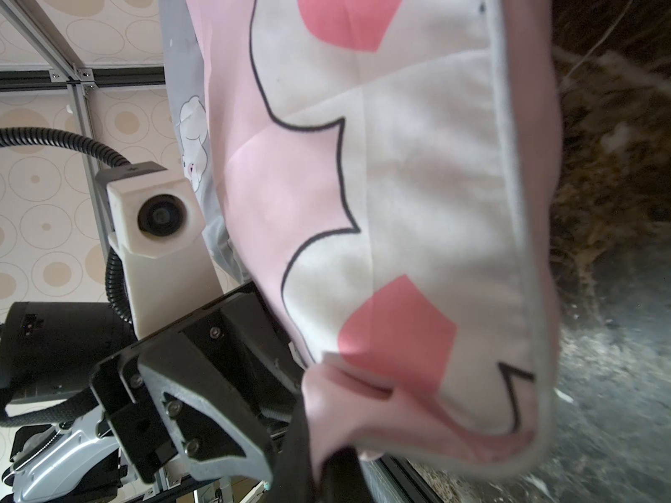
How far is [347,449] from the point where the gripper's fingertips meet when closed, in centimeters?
2.8

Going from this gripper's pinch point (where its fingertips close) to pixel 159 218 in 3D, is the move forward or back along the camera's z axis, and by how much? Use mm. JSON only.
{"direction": "forward", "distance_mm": 37}

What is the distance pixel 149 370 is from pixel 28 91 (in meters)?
0.90

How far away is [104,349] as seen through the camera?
0.590 ft

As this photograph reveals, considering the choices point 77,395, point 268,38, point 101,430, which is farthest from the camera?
point 101,430

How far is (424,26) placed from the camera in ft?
0.22

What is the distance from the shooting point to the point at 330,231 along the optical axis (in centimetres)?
8.5

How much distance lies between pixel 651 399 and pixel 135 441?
222mm

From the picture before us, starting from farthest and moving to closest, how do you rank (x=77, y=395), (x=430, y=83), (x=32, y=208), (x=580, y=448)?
(x=32, y=208)
(x=77, y=395)
(x=580, y=448)
(x=430, y=83)

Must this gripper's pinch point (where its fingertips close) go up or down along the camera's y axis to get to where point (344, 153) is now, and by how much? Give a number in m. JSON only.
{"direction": "up", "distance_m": 0.076}

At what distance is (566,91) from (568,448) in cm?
14.7

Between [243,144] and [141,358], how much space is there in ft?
0.34

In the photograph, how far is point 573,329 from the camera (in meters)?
0.13

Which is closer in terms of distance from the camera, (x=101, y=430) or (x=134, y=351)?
(x=134, y=351)

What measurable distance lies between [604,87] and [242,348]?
18.1 cm

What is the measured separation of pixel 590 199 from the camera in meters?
0.11

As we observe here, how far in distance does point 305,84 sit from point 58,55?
2.753 ft

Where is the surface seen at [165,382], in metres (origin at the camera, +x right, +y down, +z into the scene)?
(-0.075, 0.054, 0.119)

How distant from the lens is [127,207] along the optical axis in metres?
0.12

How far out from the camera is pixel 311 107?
0.274 ft

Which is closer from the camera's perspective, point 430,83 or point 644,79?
point 430,83

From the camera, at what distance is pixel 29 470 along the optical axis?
0.28 meters

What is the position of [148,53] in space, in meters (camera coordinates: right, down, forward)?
(-0.459, -0.451, 0.657)

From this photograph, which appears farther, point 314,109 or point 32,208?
point 32,208

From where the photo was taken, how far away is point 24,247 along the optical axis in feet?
2.03

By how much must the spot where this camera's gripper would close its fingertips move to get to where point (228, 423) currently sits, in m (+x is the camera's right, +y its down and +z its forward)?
(-0.036, 0.011, 0.010)

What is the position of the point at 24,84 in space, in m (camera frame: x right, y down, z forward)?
(-0.721, -0.362, 0.605)
